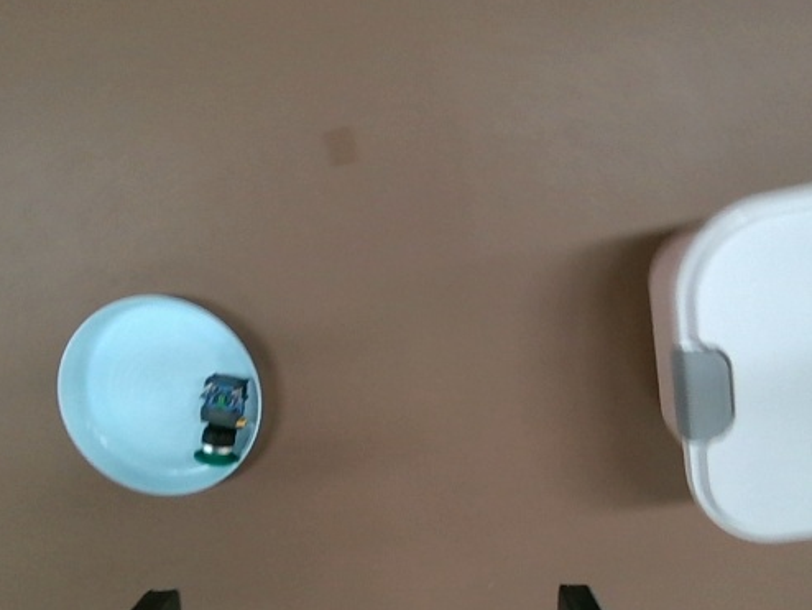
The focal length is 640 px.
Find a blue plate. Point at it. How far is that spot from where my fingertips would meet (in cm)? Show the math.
Where the fingertips would meet: at (374, 598), depth ≈ 16.4 cm
Blue plate: at (137, 365), depth ≈ 58.2 cm
Ahead = object depth − fingertip depth = 58.2 − 16.4 = 41.8 cm
Right of the fingertips ≈ -24.4 cm
Down from the fingertips ≈ -5.5 cm
Straight-line distance = √(ahead² + right² + down²) = √(41.8² + (-24.4)² + (-5.5)²) = 48.7 cm
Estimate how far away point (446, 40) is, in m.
0.518
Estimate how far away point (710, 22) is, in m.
0.511
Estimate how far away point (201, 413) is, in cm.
56.4
